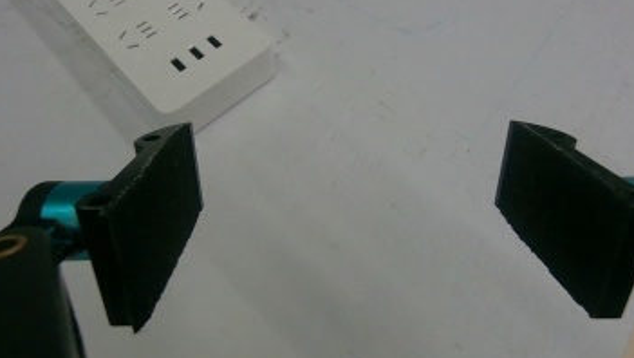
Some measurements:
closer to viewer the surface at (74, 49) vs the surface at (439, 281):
the surface at (439, 281)
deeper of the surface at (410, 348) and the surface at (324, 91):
the surface at (324, 91)
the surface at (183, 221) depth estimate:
99mm
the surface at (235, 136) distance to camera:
254mm
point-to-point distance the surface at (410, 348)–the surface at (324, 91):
167mm
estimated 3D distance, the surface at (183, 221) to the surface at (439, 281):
158mm
